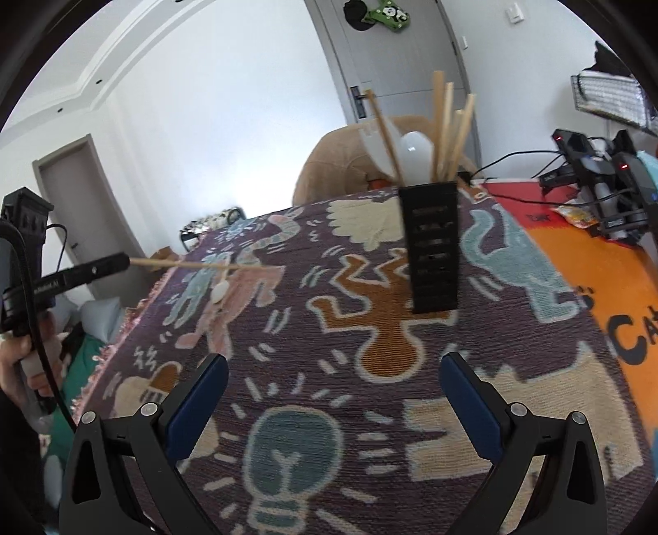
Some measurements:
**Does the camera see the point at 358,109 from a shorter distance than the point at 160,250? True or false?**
true

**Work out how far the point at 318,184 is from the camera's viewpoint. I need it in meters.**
0.73

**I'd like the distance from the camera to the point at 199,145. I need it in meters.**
1.63

